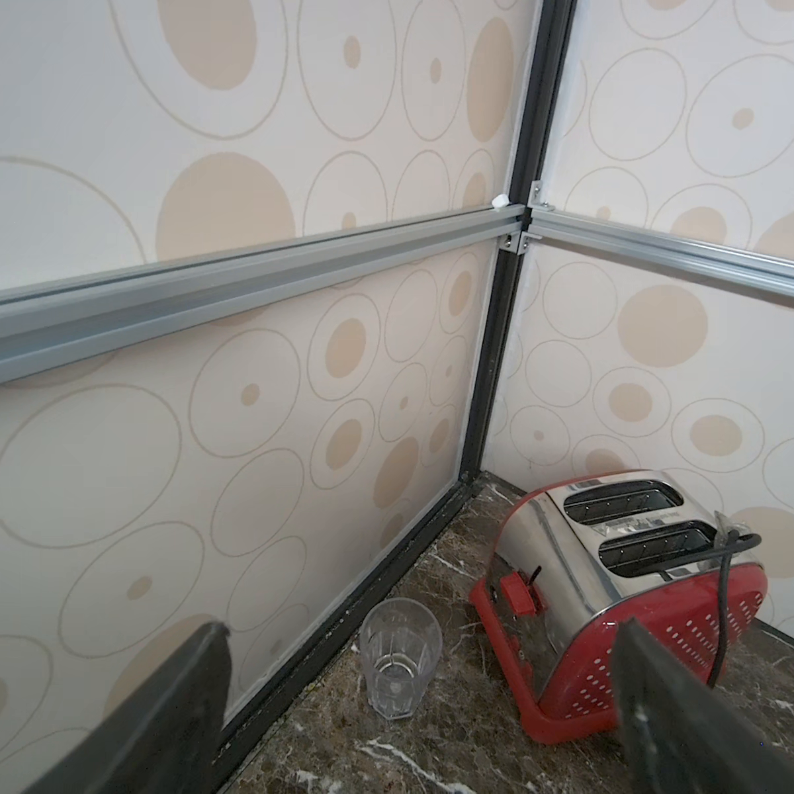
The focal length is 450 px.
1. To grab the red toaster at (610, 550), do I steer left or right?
Right, I think.
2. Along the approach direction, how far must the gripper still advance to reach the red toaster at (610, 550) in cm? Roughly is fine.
Roughly 26 centimeters.
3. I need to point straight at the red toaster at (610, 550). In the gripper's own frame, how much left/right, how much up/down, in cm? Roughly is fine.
You'd move 19 centimeters right and 23 centimeters down.
